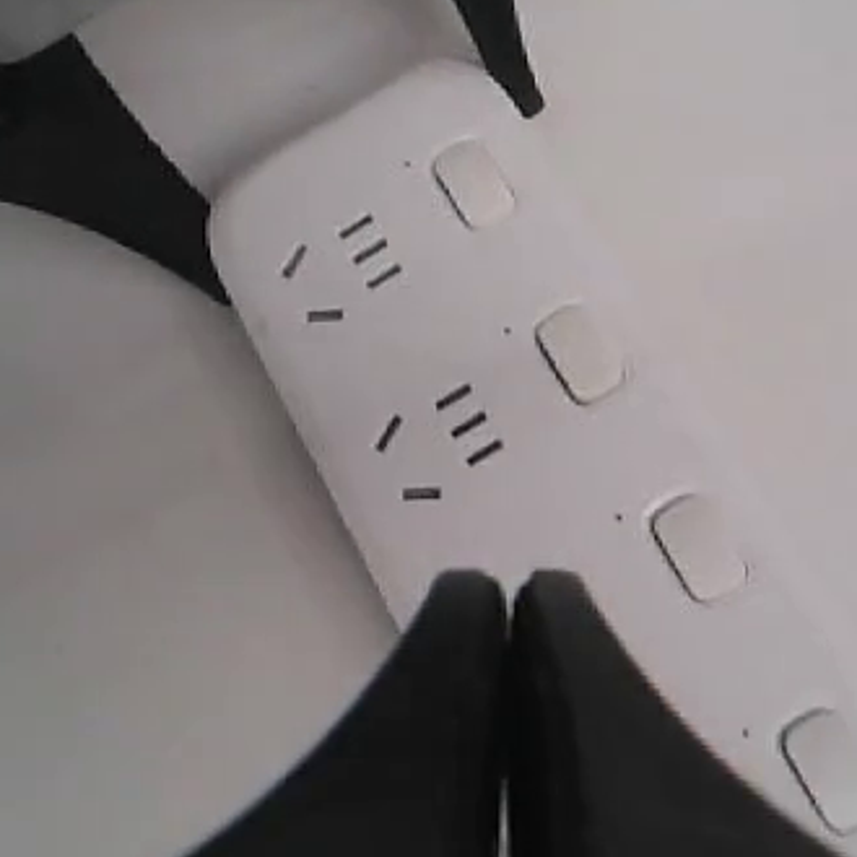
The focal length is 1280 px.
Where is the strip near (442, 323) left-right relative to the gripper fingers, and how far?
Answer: left 0.9 cm
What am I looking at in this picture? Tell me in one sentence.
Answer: A white power strip with sockets and a row of buttons lies on a pale surface, with dark gripper fingers in the foreground and other black parts at the top.
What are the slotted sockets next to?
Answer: The slotted sockets are next to a row of rounded white buttons.
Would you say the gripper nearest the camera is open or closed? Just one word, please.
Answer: Closed
